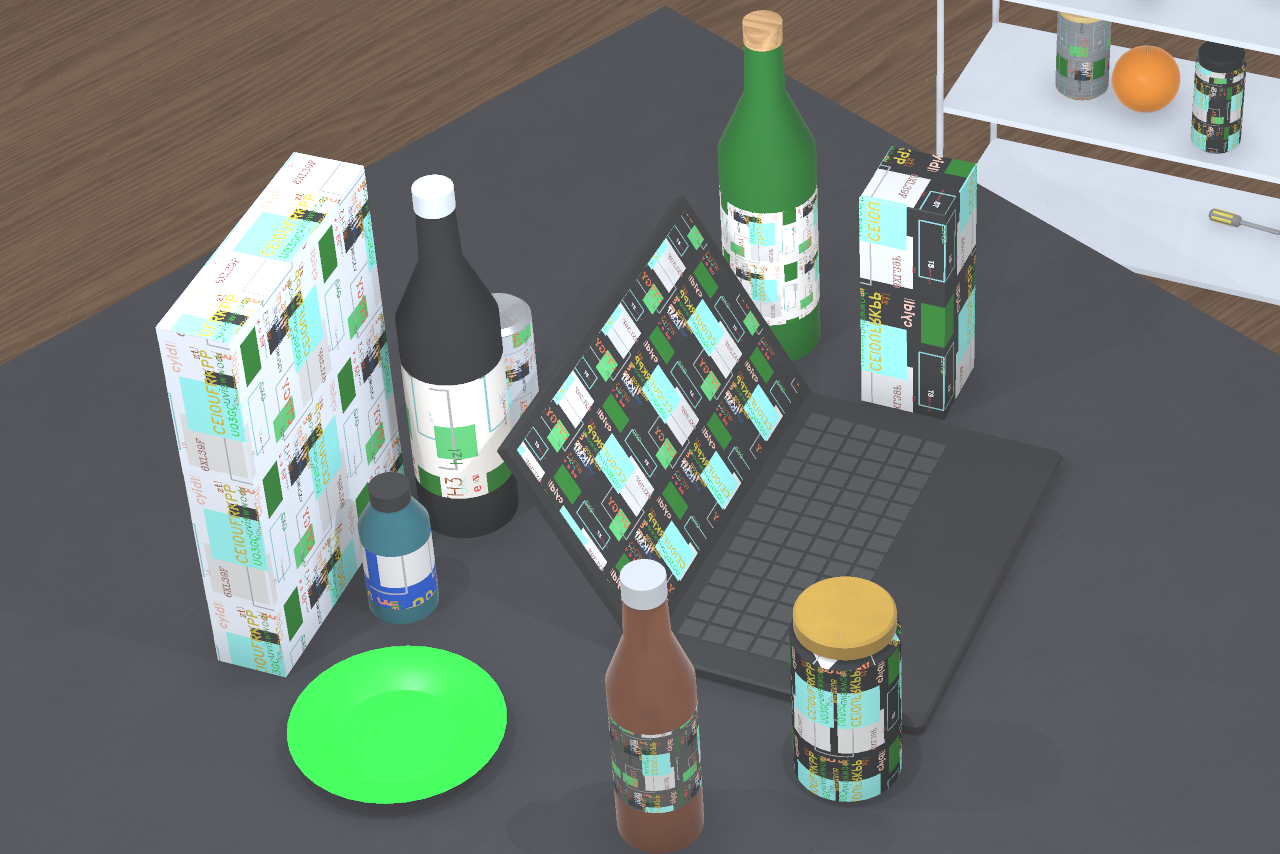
A string stretched from the bottle at (x=397, y=552) to pixel (x=244, y=339) would measure 25 centimetres.
The estimated depth of the jar at (x=846, y=689) from the camera is 223 centimetres.
The range from the camera to the bottle at (x=397, y=552) is 242 centimetres.
Along the camera's viewing axis, pixel (x=206, y=117) is 459 centimetres out.
Comparing pixel (x=244, y=339) with pixel (x=147, y=409), the object at greater depth is pixel (x=147, y=409).
